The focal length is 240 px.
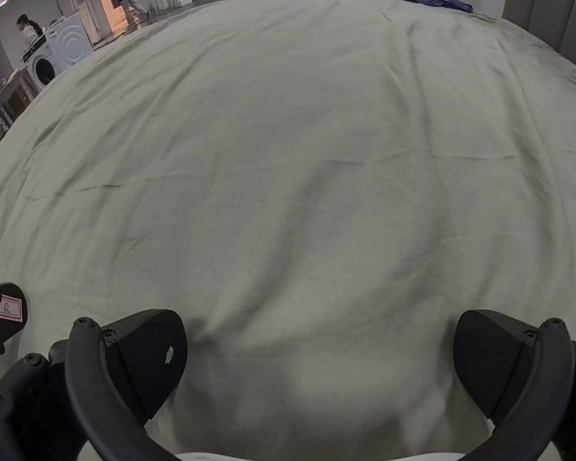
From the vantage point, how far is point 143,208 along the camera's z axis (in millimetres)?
120

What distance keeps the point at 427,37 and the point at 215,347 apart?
383 millimetres

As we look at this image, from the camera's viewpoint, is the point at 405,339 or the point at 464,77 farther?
the point at 464,77

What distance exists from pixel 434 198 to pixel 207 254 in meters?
0.109

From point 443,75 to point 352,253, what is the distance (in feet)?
0.644

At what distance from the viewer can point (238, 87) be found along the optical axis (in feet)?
0.548

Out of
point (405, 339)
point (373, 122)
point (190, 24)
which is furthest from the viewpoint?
point (190, 24)

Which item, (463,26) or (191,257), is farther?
(463,26)

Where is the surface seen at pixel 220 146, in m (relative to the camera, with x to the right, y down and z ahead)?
(-0.041, -0.049, 0.134)

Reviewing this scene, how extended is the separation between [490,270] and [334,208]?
79mm

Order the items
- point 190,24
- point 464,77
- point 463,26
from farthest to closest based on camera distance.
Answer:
point 190,24 > point 463,26 > point 464,77

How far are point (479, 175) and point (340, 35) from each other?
0.231 m

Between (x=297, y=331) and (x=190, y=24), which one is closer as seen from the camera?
(x=297, y=331)

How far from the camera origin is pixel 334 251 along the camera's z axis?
0.096 meters

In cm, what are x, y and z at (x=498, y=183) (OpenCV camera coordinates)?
(11.8, -2.4, 9.8)

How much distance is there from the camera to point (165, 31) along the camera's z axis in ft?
1.208

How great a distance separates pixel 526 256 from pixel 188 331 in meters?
0.159

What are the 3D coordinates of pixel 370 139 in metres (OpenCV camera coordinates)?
(0.046, -0.051, 0.122)

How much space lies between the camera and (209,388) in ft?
0.252

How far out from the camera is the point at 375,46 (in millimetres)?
189

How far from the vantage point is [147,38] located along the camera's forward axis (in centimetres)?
36.8

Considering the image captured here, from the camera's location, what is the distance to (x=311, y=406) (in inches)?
2.76

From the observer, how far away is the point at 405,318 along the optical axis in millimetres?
79
